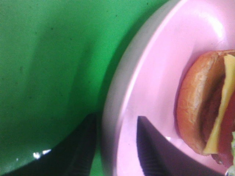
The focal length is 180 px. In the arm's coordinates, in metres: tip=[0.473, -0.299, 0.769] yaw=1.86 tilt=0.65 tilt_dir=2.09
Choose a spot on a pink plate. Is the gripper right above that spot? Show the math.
Pink plate: at (154, 73)
Spot straight below the gripper: (117, 129)
Offset right in the picture ≈ 0.036 m
Offset up in the picture ≈ 0.033 m
Picture right, in the arm's axes = (cos(yaw), sin(yaw)) = (cos(1.86), sin(1.86)) = (-0.285, 0.958)
Picture up, in the arm's axes = (-sin(yaw), cos(yaw)) = (-0.958, -0.285)
Move = offset right × picture right + offset up × picture up = 0.036 × (-0.285, 0.958) + 0.033 × (-0.958, -0.285) = (-0.042, 0.025) m
Target = tip + move = (0.473, -0.299) + (-0.042, 0.025) = (0.431, -0.274) m
Length of the move = √((-0.042)² + 0.025²) = 0.049 m
Lined up (within 0.02 m)? 0.049 ≥ 0.02, so no
